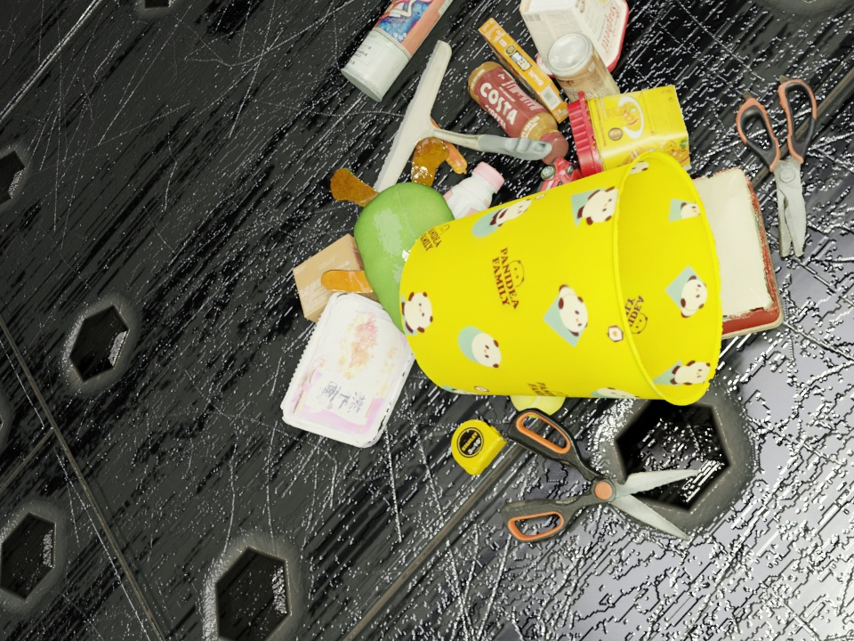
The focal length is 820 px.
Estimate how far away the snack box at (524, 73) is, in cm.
106.5
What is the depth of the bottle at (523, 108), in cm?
105.8
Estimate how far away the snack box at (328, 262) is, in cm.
106.3
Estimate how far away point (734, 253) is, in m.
0.83
